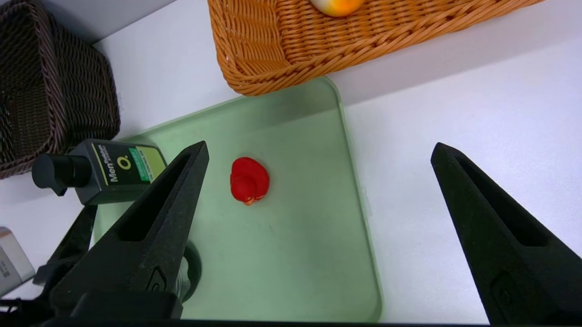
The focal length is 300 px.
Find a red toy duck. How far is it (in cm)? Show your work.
Position in the image: (248, 179)
Opposite edges: (250, 157), (250, 205)
Span in pixels = 205 - 157 = 48 px
Physical span ≈ 5.2 cm
Depth = focal length · physical span / span in pixels = 300 · 5.2 / 48 = 32.5 cm
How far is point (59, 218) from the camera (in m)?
0.472
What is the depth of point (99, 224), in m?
0.432
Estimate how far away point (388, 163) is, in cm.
29.5
